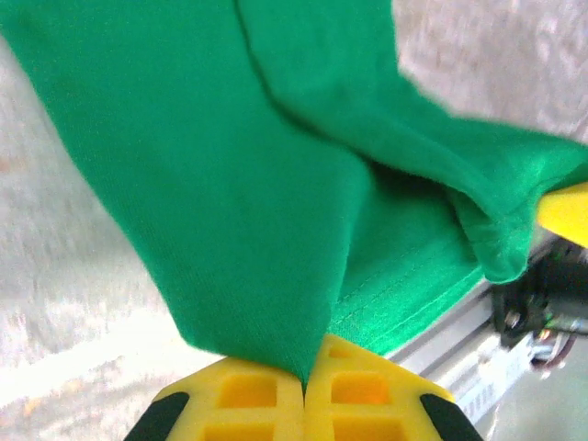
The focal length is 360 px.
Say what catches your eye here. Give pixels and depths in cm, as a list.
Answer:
- green t-shirt (229,184): 16.8 cm

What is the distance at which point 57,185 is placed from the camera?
5.57 inches

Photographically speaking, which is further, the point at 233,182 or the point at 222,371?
the point at 233,182

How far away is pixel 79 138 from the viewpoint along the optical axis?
0.142 meters

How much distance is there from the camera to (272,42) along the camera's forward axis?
0.611 feet

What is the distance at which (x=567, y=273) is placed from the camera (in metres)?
0.357

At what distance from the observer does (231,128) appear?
0.177 metres

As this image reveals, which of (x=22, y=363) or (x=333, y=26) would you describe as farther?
(x=333, y=26)

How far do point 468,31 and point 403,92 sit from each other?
0.370 ft

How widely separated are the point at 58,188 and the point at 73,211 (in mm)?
10

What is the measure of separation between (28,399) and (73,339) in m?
0.026

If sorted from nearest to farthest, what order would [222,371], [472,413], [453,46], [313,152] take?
[222,371], [313,152], [453,46], [472,413]

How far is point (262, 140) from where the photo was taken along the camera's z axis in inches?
7.21

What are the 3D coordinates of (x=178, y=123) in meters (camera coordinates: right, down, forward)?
(-0.054, -0.044, 0.162)

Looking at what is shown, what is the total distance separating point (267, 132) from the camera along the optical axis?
7.30 inches

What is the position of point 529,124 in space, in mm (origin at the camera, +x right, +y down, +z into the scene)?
(235, -98, 363)

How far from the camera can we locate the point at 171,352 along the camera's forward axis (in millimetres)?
171

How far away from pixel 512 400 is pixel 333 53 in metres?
0.390
